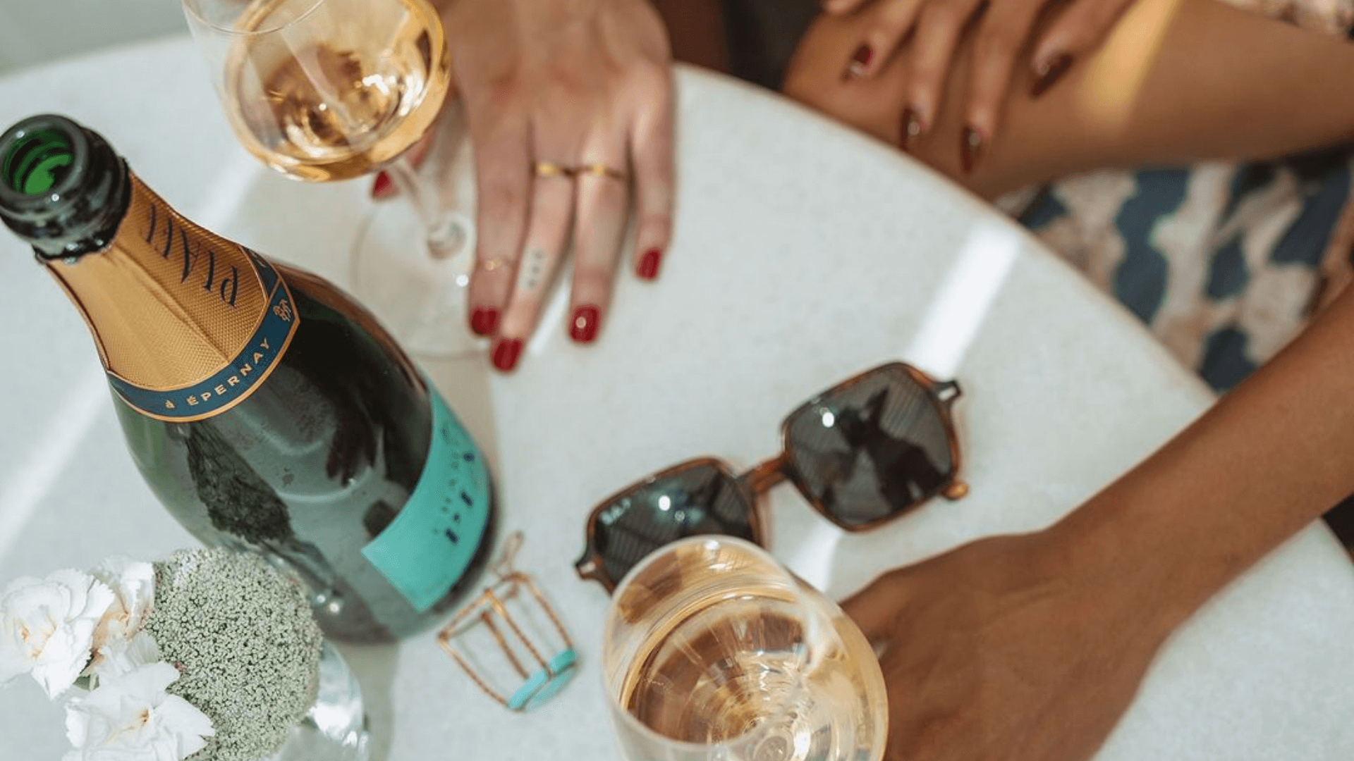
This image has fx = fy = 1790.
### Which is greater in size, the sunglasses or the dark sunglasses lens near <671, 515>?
the sunglasses

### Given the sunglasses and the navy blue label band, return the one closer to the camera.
the navy blue label band

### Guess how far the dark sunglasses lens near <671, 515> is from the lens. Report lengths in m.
0.616 m

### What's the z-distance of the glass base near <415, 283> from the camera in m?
0.695 m

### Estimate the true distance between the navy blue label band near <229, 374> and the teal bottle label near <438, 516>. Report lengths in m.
0.087 m

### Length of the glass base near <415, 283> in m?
0.066 m

